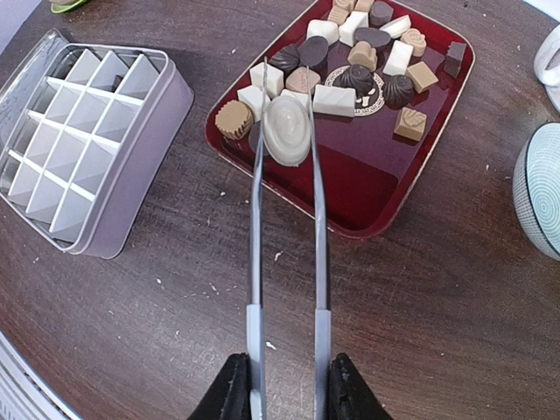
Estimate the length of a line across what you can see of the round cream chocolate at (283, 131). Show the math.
True span ≈ 2.3 cm
Endpoints: (264, 131), (310, 131)
Apparent span = 310 − 264 = 46 px
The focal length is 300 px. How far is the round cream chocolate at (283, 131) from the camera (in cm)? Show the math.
Depth = focal length × true span / apparent span = 300 × 2.3 / 46 = 15.0 cm
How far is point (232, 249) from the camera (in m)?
0.226
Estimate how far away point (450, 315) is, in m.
0.195
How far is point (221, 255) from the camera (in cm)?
22.6
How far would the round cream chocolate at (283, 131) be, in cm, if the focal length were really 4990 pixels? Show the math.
Depth = focal length × true span / apparent span = 4990 × 2.3 / 46 = 249.5 cm
